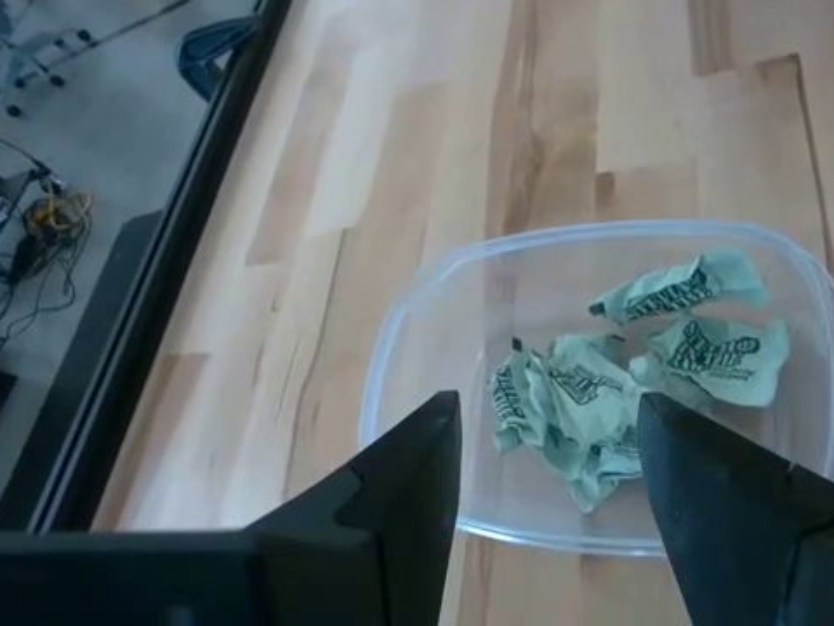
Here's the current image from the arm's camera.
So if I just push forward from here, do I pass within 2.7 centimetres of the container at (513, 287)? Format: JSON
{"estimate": true}
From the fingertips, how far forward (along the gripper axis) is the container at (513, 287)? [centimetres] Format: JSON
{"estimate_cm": 14}
